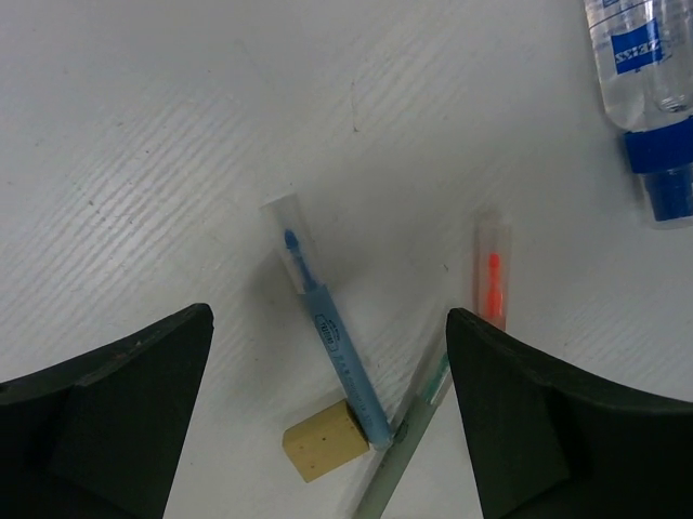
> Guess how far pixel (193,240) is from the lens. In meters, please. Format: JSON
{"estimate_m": 0.170}
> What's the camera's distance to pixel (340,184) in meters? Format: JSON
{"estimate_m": 0.170}
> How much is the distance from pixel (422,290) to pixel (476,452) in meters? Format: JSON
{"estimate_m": 0.078}
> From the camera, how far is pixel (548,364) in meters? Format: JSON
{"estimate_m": 0.092}
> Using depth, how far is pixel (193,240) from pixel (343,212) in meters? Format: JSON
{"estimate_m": 0.062}
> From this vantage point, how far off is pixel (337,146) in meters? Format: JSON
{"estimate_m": 0.167}
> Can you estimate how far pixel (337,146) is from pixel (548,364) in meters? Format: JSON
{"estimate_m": 0.112}
